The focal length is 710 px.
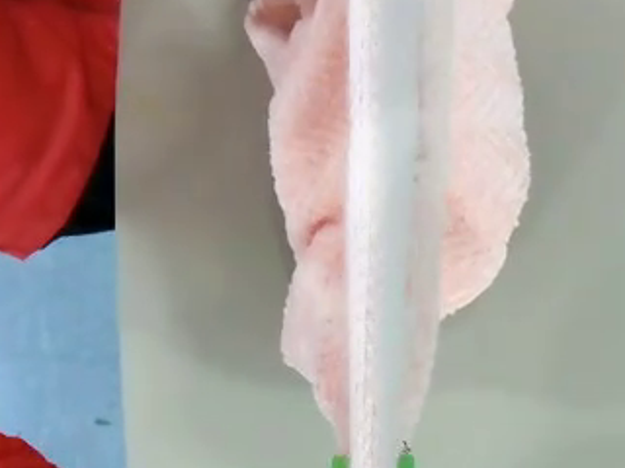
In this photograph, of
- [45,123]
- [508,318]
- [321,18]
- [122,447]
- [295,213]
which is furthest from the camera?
[122,447]

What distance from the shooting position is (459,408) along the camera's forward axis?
503 millimetres

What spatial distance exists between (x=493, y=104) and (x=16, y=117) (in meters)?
0.343

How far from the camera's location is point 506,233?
16.30 inches

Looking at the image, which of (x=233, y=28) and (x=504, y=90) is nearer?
(x=504, y=90)

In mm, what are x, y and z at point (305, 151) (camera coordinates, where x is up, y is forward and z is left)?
(48, 408, 4)

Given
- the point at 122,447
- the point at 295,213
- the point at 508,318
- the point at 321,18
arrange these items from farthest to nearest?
the point at 122,447 → the point at 508,318 → the point at 295,213 → the point at 321,18

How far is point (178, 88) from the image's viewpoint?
557 millimetres

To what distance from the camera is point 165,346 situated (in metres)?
0.582

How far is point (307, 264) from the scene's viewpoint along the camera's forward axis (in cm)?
44.0

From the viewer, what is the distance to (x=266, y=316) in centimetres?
54.7

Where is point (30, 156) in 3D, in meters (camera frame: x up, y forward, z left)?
(0.064, 0.528, 0.222)

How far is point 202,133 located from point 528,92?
0.250 metres

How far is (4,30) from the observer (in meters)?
0.473

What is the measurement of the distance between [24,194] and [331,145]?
11.17 inches

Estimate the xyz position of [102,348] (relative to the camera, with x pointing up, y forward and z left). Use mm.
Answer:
(-273, 1690, 523)

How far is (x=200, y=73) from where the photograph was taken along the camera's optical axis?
0.549 metres

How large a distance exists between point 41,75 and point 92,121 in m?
0.076

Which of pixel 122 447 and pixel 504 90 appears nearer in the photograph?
pixel 504 90

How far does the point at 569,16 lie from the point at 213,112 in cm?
27.4

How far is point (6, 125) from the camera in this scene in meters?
0.495

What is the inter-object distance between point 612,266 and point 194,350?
0.333 m
